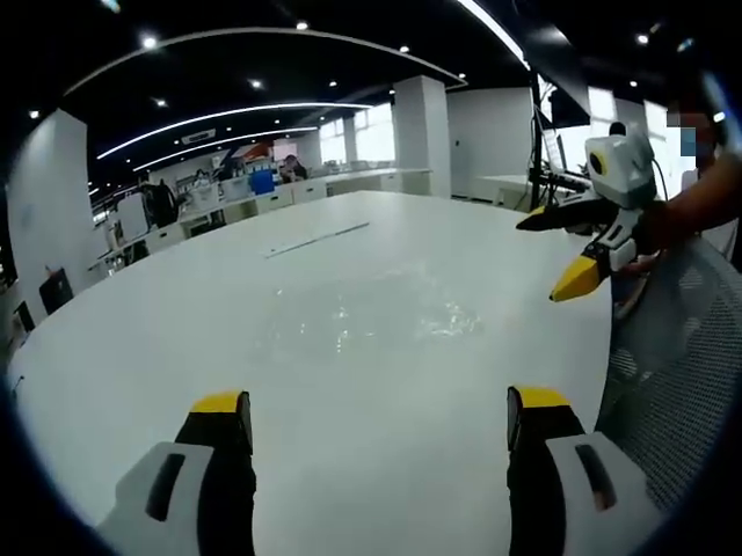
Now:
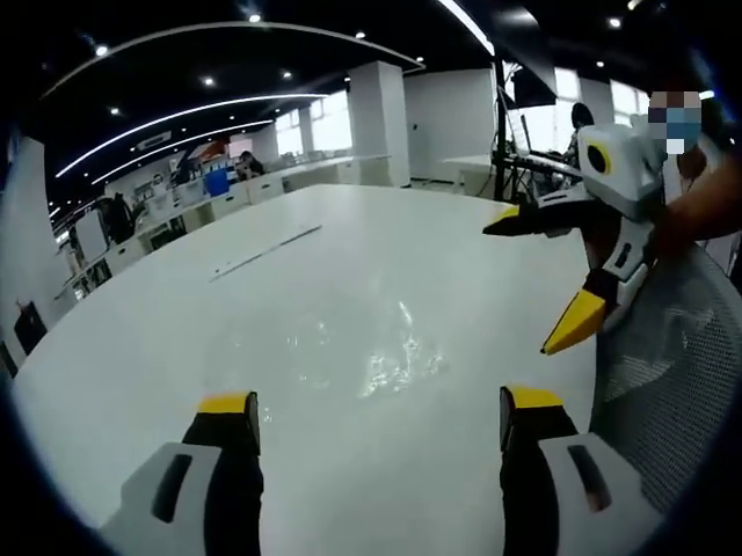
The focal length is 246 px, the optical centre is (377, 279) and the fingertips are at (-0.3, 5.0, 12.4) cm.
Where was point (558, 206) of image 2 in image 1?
[573, 205]
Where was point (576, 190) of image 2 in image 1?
[589, 192]
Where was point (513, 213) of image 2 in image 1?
[539, 212]
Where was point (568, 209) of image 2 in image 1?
[583, 206]
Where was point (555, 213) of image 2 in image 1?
[572, 209]
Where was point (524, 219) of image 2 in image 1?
[548, 216]
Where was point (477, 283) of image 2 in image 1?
[507, 274]
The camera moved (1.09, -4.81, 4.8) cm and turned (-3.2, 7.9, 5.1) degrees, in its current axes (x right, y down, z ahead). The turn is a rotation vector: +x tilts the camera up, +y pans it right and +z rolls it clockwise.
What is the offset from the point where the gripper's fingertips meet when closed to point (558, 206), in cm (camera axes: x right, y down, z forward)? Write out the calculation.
Same point in image 1: (573, 205)
Lens distortion: too large to triangulate
Depth ≈ 18.2 cm
Right of the camera ≈ 17.5 cm
Down from the camera ≈ -7.1 cm
From the fingertips = (right, down, depth) − fingertips = (17.5, -7.1, 18.2) − (-0.3, 5.0, 12.4) = (17.8, -12.1, 5.8) cm
Between the fingers? no
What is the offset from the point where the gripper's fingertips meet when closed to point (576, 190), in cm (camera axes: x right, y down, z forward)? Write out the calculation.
Same point in image 1: (589, 192)
Lens distortion: too large to triangulate
Depth ≈ 17.9 cm
Right of the camera ≈ 20.7 cm
Down from the camera ≈ -9.3 cm
From the fingertips = (right, down, depth) − fingertips = (20.7, -9.3, 17.9) − (-0.3, 5.0, 12.4) = (21.0, -14.3, 5.5) cm
Between the fingers? no
